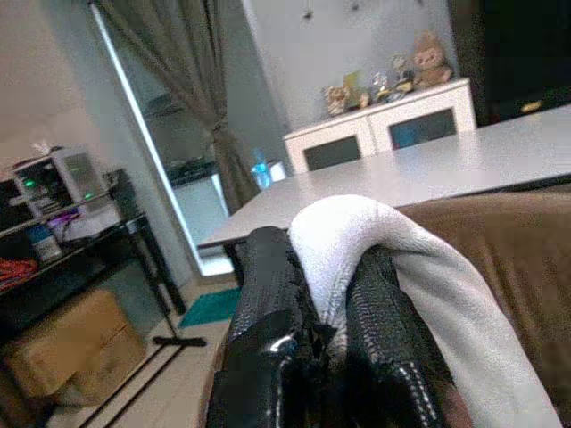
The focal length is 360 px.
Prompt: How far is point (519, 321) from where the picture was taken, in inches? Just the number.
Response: 22.8

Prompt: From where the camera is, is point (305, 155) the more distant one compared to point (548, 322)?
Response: Yes

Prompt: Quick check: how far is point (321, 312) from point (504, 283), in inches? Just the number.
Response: 25.3

